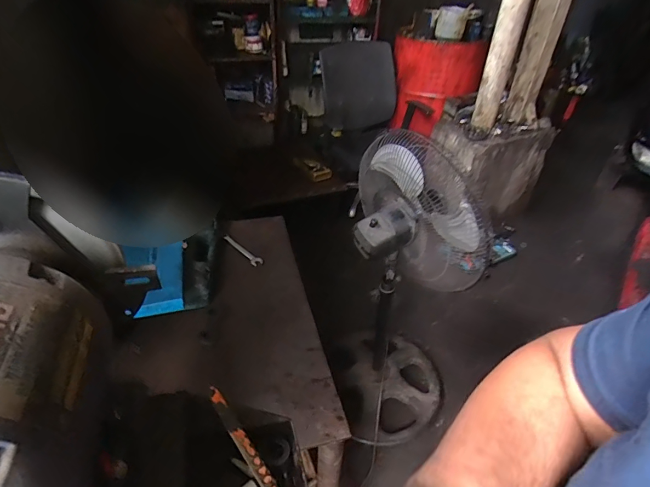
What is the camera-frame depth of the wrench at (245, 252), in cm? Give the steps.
Edge pixels: (223, 236), (262, 264)
Actual size across the view ≈ 11.5 cm
Apparent size = √((262 - 223)² + (264 - 236)²) = 48 px
Focal length ≈ 400 px
Distance from the camera = focal length · actual size / apparent size = 400 · 11.5 / 48 = 95.8 cm
